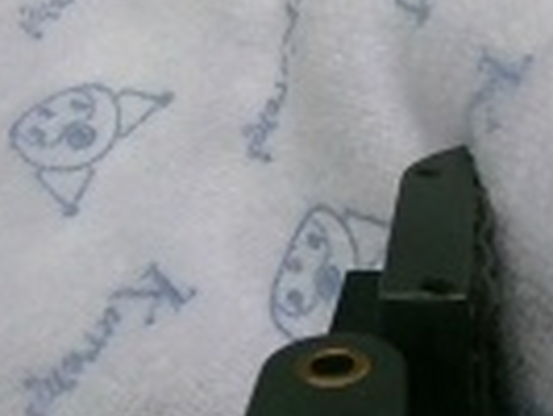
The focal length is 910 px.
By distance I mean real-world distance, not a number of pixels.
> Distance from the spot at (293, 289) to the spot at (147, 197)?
0.032 m
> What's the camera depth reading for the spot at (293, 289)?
0.119 m
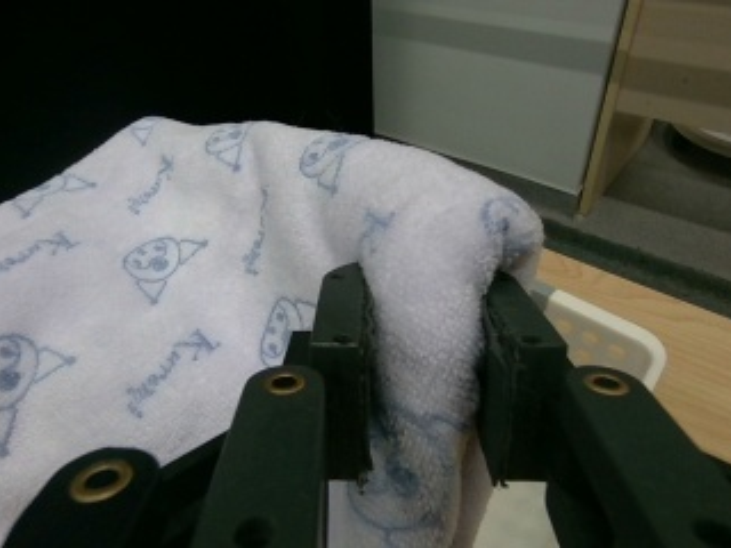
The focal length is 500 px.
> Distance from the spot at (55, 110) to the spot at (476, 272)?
0.973 m
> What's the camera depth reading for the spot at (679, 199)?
1.416 m
